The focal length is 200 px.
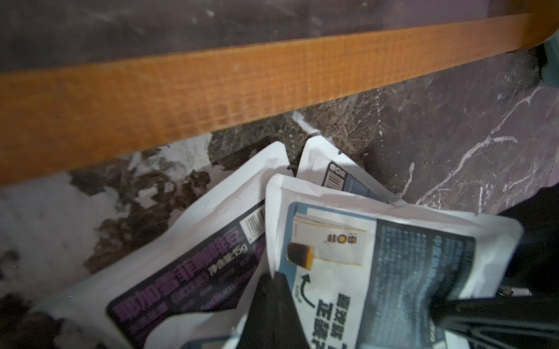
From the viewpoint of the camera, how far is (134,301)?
7.1 cm

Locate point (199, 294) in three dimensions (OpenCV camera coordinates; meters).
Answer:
(-0.030, 0.047, 0.081)

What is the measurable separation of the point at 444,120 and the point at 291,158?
142mm

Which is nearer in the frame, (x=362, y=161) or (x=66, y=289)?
(x=66, y=289)

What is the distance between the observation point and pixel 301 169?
10.0 cm

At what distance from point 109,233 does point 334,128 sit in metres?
0.107

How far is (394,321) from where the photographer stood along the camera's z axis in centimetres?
9.4

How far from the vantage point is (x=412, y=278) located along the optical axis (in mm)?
95

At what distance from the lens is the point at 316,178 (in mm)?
105

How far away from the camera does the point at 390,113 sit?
124 mm

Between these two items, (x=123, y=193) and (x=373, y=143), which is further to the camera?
(x=373, y=143)

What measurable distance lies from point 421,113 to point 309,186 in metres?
0.109

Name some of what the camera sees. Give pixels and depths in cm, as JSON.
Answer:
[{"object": "blue-grey pouch", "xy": [378, 257], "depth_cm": 9.2}, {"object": "purple pouch", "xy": [180, 272], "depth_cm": 7.7}]

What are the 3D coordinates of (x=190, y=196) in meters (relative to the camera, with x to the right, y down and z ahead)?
(-0.034, 0.009, 0.080)

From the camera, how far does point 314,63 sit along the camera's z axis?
0.217 ft

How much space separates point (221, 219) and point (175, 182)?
0.075 feet

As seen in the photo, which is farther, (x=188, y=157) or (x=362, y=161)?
(x=362, y=161)

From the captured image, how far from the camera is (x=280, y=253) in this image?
8.9 centimetres
